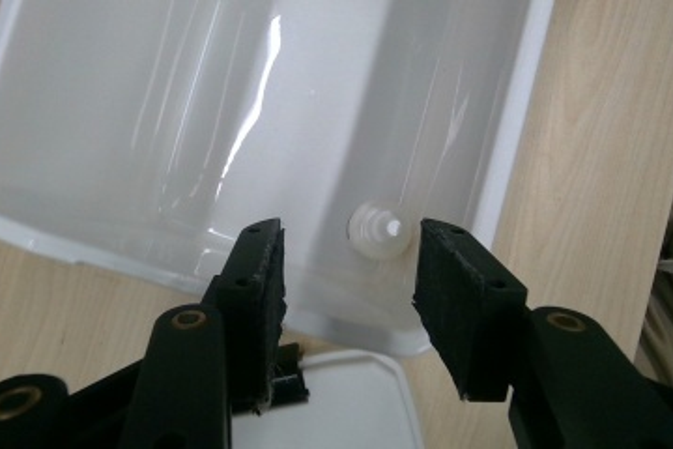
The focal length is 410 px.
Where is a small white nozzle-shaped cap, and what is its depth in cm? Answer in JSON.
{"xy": [378, 229], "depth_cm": 23.7}
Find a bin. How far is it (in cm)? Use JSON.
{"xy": [520, 122], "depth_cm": 12.7}
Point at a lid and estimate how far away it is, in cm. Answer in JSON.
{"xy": [341, 401], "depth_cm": 22.3}
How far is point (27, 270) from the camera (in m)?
0.267
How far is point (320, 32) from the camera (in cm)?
26.2
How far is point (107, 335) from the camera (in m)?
0.261
